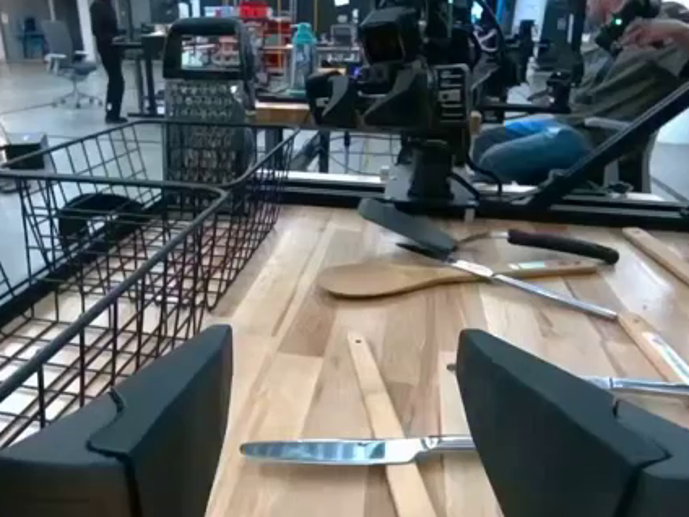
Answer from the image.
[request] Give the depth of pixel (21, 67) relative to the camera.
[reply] 491.6 cm
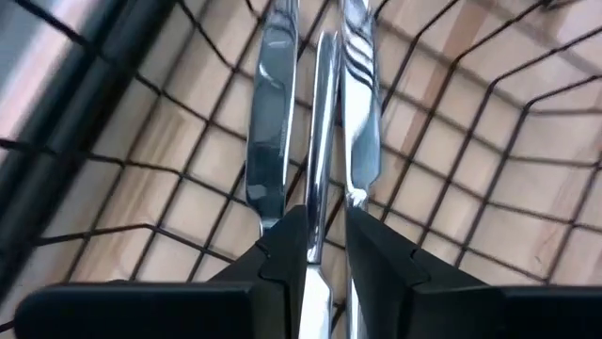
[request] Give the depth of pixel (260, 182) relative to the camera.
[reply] 13.8 cm
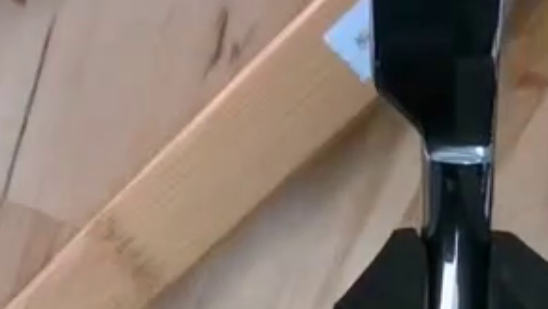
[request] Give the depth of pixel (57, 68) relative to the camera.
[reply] 14.0 cm
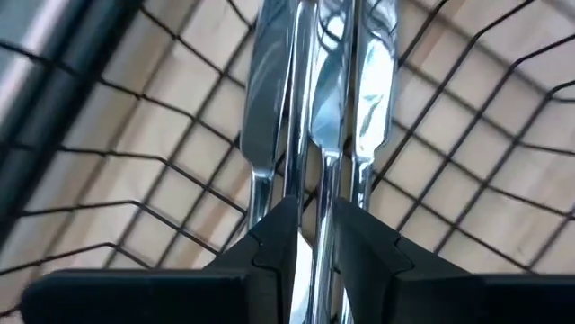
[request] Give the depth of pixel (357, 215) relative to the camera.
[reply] 8.7 cm
